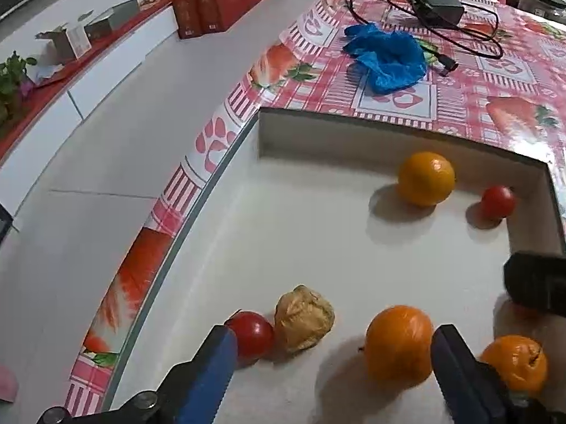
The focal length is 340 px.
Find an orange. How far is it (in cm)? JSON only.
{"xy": [426, 178], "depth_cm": 19.4}
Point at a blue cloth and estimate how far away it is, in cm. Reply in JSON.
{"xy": [395, 63], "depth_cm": 31.3}
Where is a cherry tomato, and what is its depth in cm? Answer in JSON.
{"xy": [252, 329], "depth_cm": 15.1}
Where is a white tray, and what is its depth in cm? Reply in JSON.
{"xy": [305, 206], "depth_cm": 21.8}
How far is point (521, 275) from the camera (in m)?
0.099
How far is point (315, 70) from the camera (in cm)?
32.2
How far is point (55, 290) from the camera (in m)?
0.801
